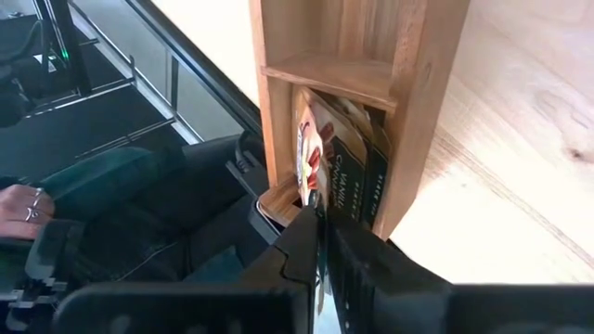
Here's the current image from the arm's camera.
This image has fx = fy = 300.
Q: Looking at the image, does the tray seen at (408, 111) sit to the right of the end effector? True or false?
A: True
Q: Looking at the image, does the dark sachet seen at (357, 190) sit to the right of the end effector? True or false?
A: True
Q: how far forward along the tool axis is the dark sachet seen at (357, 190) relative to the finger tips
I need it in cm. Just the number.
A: 1.9
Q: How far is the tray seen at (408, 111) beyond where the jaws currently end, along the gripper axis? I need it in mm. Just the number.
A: 13
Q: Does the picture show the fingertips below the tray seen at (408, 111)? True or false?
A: True
